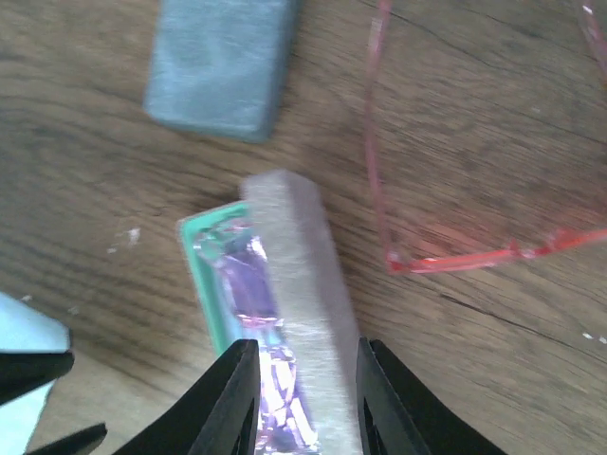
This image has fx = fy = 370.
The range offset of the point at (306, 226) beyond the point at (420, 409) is 8.7 cm.
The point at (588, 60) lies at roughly 20.4 cm from the camera.
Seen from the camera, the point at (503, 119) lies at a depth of 20.9 cm.
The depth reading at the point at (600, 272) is 20.4 cm.
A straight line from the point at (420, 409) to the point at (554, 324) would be 19.3 cm long.
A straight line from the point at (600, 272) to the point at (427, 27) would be 17.0 cm long.
